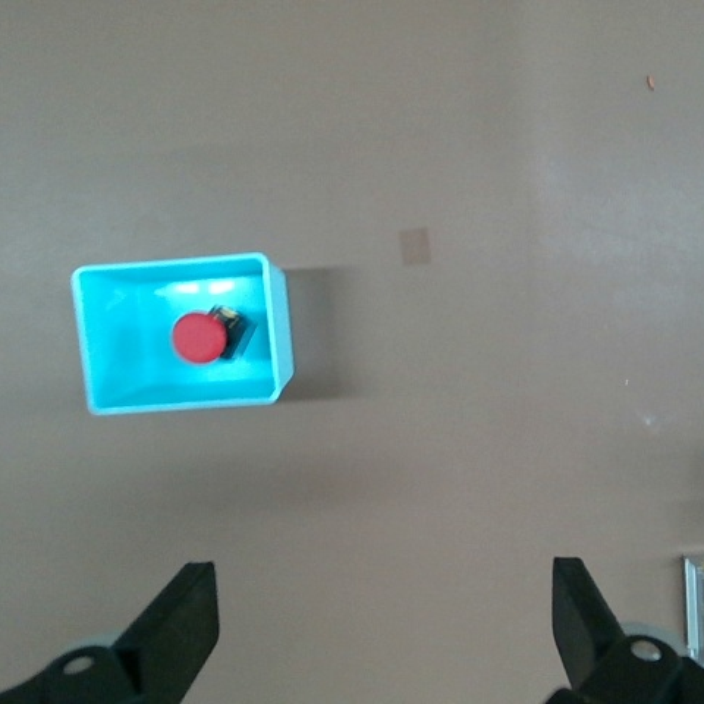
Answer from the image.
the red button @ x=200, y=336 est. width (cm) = 3.8
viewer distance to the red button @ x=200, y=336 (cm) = 39.8
